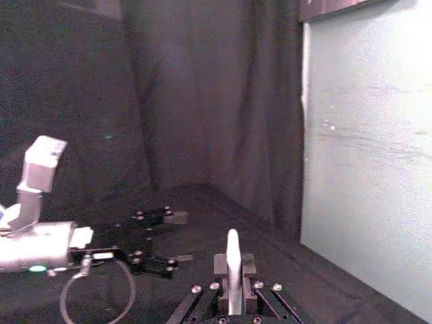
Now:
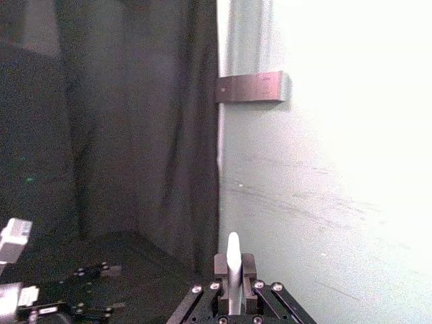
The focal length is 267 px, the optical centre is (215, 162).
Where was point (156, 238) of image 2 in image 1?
[230, 193]
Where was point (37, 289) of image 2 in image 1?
[91, 231]
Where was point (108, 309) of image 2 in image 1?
[170, 261]
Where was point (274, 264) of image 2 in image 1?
[379, 226]
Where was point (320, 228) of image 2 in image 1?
out of view
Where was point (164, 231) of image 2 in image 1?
[239, 185]
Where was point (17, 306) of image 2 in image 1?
[69, 247]
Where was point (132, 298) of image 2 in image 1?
[203, 251]
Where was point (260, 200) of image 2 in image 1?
[360, 145]
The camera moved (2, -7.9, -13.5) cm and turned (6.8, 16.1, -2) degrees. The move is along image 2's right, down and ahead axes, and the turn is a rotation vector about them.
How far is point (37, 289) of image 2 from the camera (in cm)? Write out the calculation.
Same point in image 1: (91, 231)
Lens distortion: small
With the camera's turn undone = (91, 231) rotated by (-6.8, -16.1, 2) degrees = (-30, 278)
Parallax in x = -30 - 37 = -67 px
Pixels from centre = -30 - 215 = -245 px
Depth = (focal length · move right - pixels from centre · move ahead) / parallax = (267 · 2 - (-245) · (-13.5)) / (-67) = (534 - 3307.5) / (-67) = -2773.5 / (-67) = 41.4 cm
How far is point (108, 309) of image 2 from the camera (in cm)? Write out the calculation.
Same point in image 1: (170, 261)
Lens distortion: small
With the camera's turn undone = (170, 261) rotated by (-6.8, -16.1, 2) degrees = (77, 308)
Parallax in x = 77 - 108 = -31 px
Pixels from centre = 77 - 215 = -138 px
Depth = (focal length · move right - pixels from centre · move ahead) / parallax = (267 · 2 - (-138) · (-13.5)) / (-31) = (534 - 1863) / (-31) = -1329 / (-31) = 42.9 cm
